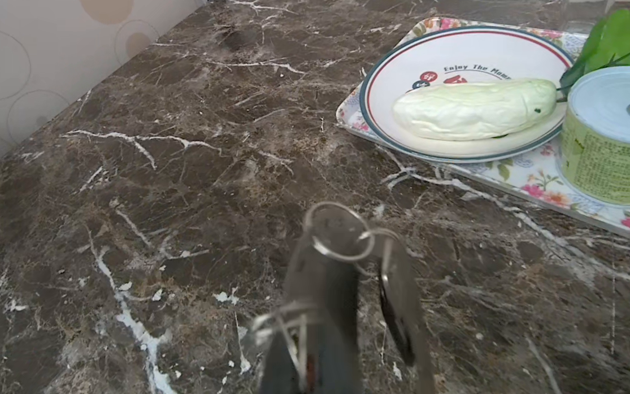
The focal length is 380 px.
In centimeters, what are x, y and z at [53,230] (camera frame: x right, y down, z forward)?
(-29.7, 3.3, 43.3)

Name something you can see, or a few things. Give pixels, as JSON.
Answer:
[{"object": "black fob", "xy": [396, 317]}]

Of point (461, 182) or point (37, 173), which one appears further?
point (37, 173)

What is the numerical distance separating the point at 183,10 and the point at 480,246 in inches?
30.71

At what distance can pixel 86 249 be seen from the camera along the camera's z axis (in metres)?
0.402

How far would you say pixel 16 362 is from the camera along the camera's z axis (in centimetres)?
34.0

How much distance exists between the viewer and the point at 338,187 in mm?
362

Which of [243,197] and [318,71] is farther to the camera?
[318,71]

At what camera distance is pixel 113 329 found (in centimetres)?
33.4

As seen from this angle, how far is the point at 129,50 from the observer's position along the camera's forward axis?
0.729 meters

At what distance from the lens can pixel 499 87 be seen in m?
0.308

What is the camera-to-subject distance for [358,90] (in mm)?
414

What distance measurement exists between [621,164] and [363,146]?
204 mm

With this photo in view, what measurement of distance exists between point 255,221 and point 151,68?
0.420 meters

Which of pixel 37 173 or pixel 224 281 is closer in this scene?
pixel 224 281

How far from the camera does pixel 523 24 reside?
443 mm

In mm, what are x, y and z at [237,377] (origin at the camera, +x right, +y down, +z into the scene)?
(-55, 115, 285)

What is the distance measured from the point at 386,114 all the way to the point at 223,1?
549mm
